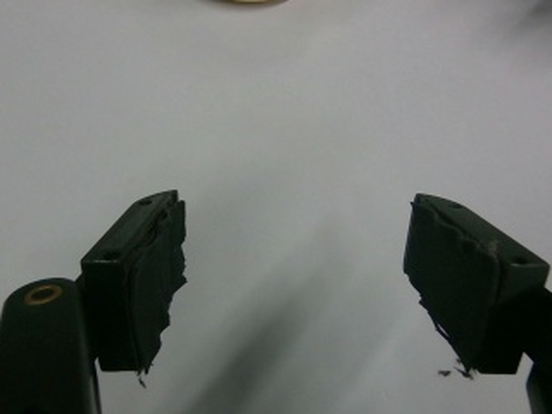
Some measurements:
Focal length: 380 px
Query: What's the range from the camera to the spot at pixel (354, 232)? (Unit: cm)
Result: The camera is 17.7 centimeters from the spot at pixel (354, 232).
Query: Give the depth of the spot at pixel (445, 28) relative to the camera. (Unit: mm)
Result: Approximately 266 millimeters.
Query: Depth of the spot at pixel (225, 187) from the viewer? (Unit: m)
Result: Close to 0.178 meters.
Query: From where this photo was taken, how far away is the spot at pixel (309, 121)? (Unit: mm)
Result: About 206 millimeters from the camera.
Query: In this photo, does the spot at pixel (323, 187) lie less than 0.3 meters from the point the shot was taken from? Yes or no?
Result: Yes.
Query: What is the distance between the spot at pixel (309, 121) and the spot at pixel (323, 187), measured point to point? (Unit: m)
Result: 0.042 meters or so.
